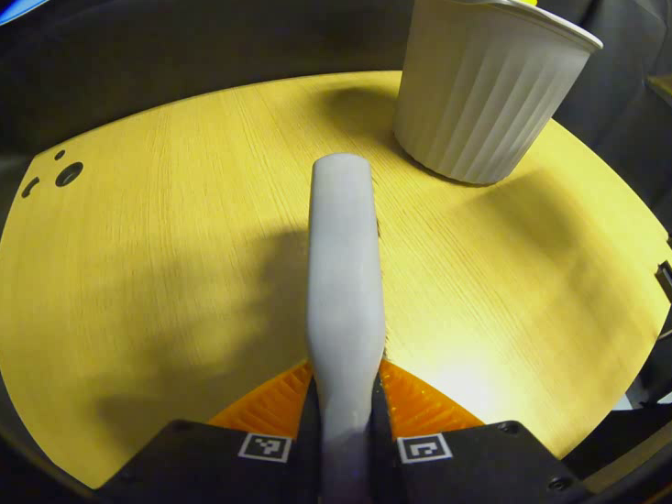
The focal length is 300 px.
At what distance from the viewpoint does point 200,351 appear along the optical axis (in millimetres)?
195

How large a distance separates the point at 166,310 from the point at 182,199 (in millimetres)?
131

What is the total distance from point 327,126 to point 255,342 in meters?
0.31

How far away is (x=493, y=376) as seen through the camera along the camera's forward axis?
199 millimetres

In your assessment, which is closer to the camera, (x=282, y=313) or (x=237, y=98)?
(x=282, y=313)

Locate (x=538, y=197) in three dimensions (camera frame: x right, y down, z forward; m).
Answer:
(0.269, -0.078, 0.317)

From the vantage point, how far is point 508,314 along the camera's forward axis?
23.0 cm

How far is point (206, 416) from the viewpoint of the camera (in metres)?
0.17

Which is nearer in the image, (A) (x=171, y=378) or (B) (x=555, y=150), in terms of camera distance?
(A) (x=171, y=378)

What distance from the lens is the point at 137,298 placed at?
0.21 meters

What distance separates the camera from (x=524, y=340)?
21.7 centimetres

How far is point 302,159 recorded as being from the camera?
12.33 inches

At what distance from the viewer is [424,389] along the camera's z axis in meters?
0.12

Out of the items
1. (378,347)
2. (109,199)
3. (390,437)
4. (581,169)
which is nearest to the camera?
(390,437)

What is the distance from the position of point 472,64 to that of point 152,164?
36.4 centimetres

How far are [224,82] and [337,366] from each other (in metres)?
0.49

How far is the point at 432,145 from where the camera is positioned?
0.926ft

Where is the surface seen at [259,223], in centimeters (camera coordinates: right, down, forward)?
(-7.0, -2.9, 26.2)

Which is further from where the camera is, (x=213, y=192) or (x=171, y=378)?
(x=213, y=192)

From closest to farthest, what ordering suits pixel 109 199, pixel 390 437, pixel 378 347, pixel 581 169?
pixel 390 437
pixel 378 347
pixel 109 199
pixel 581 169

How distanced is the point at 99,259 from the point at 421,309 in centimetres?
30.5

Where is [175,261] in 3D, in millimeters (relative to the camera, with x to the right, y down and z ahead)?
(-141, 12, 231)

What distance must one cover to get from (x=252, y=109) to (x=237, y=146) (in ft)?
0.33
